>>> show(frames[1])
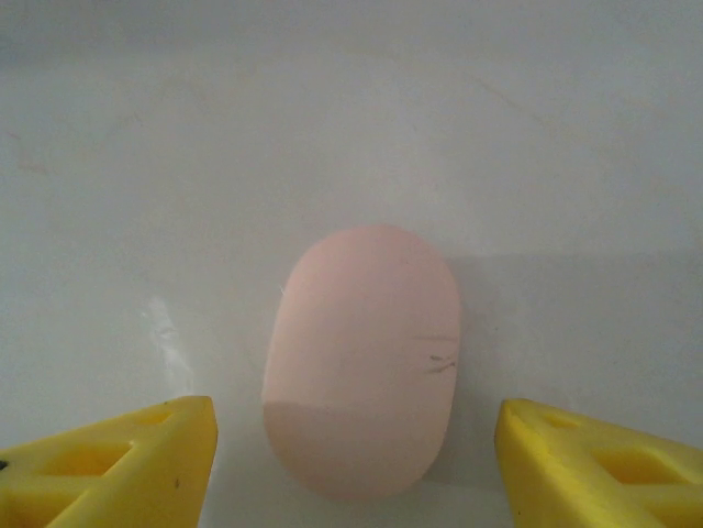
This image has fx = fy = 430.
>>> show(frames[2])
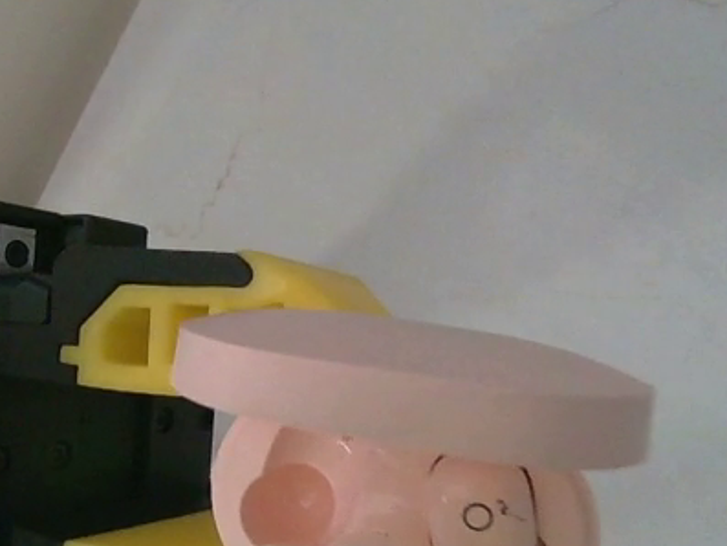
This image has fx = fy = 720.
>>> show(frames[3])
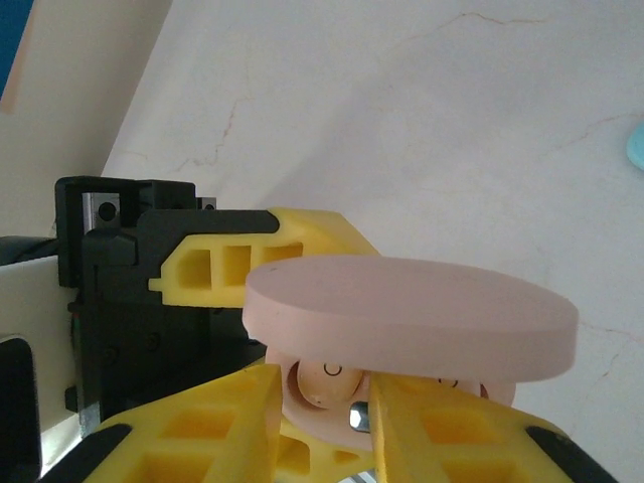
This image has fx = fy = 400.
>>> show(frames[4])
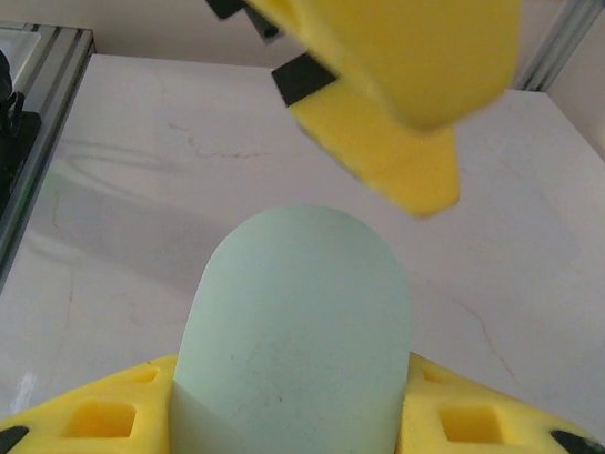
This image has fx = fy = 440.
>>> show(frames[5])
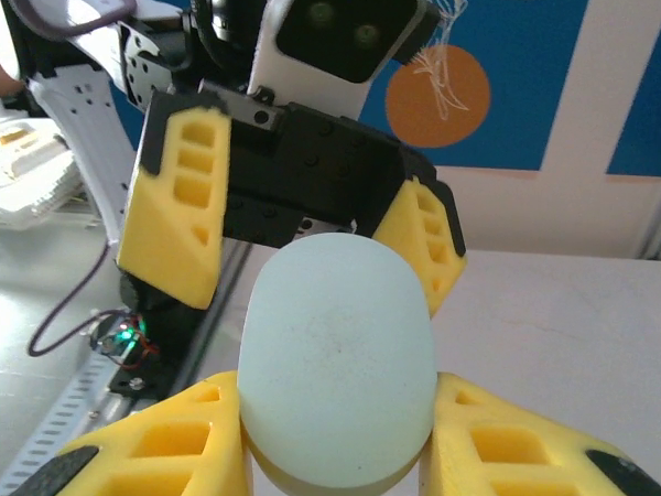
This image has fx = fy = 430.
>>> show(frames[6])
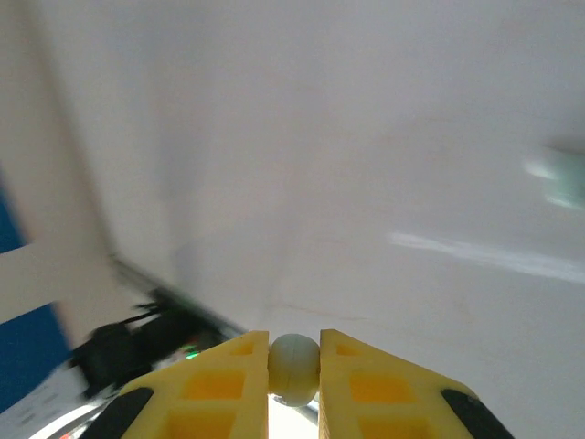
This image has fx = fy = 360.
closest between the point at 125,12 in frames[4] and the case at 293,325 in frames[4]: the case at 293,325 in frames[4]
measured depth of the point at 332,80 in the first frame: 140 mm
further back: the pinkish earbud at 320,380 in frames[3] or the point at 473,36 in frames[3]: the point at 473,36 in frames[3]
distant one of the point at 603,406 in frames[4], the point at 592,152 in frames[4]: the point at 592,152 in frames[4]
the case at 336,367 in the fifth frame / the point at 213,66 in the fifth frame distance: 235 mm
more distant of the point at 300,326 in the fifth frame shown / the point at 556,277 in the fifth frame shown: the point at 556,277 in the fifth frame shown
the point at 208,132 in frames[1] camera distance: 140 mm
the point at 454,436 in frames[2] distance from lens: 71 mm
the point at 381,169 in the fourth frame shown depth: 137 mm
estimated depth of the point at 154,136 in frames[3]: 560 mm
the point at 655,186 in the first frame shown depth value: 118 mm
